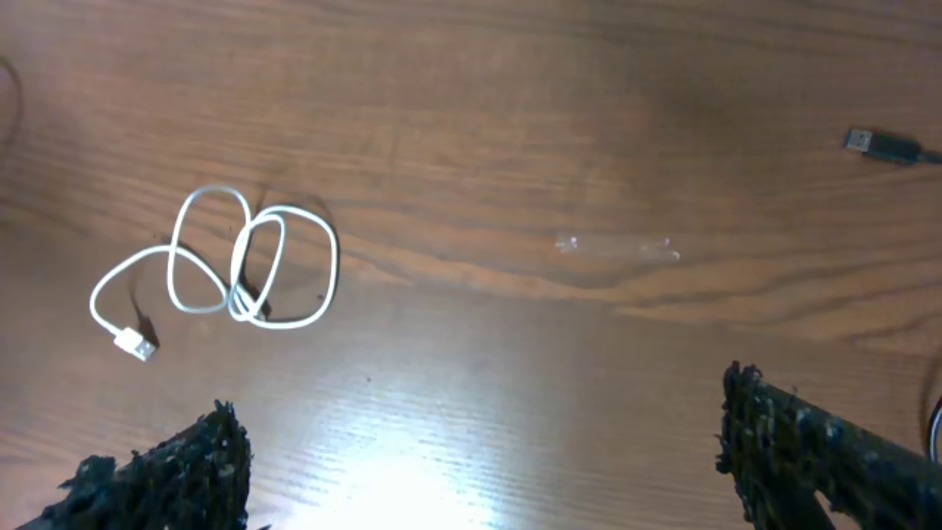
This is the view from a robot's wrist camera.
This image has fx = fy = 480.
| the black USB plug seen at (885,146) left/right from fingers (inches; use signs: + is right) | +10.7 |
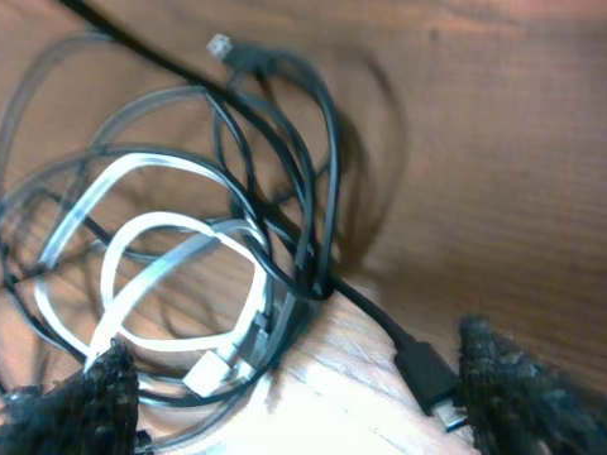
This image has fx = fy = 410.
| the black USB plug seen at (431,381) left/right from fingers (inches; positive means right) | +1.8 |
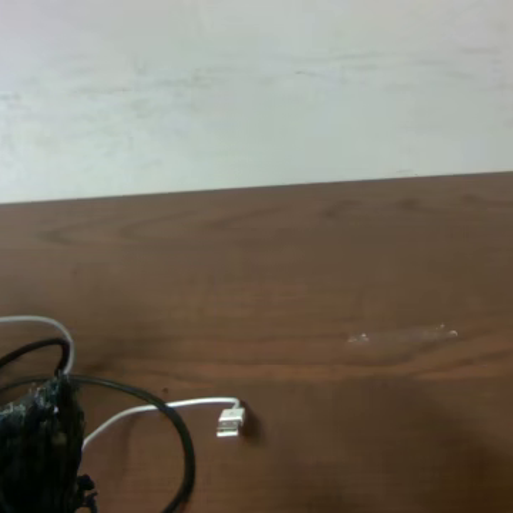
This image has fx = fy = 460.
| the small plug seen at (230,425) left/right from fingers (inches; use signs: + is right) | -1.8 |
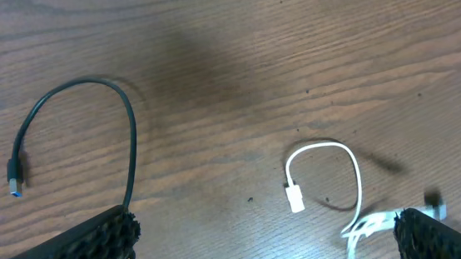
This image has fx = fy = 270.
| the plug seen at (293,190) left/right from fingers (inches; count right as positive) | +1.0 |
